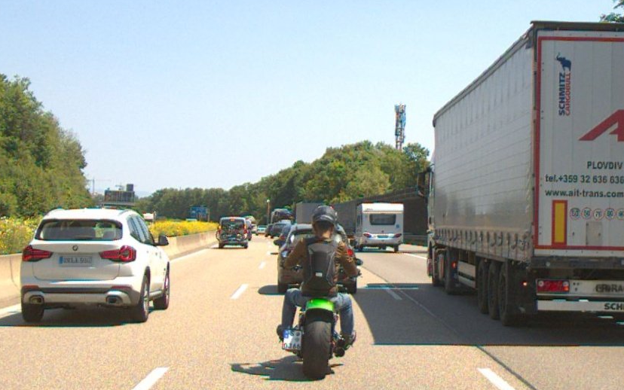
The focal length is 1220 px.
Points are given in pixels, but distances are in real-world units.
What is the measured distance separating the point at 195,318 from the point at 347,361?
7.29 metres

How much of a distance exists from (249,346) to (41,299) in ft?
11.9

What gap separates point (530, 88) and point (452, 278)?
1094 cm

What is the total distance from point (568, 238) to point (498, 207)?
3782 mm

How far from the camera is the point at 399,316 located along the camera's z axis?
65.1 ft

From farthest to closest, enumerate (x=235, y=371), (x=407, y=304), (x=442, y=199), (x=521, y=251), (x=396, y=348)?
(x=442, y=199) > (x=407, y=304) > (x=521, y=251) > (x=396, y=348) > (x=235, y=371)

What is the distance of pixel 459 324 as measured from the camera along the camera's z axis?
723 inches

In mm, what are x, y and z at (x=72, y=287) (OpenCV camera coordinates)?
(-3341, 1236, 17099)

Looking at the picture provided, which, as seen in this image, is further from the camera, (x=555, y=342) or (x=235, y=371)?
(x=555, y=342)

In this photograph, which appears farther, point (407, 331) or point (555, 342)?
point (407, 331)

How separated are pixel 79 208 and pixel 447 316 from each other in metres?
6.24

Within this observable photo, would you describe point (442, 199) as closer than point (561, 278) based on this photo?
No

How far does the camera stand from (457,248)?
1034 inches

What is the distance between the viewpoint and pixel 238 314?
20.4 metres

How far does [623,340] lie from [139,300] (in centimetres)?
698

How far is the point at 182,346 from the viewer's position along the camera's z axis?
15.0 meters

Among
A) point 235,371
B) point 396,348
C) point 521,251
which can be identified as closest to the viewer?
point 235,371

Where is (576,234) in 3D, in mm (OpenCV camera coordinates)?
(3368, 476, 15372)

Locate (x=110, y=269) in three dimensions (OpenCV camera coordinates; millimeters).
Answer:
(-2846, 1001, 17256)

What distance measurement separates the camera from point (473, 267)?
75.5 feet

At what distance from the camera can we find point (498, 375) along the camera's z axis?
12294 mm

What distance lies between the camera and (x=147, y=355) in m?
14.0

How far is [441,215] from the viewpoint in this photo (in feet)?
93.6
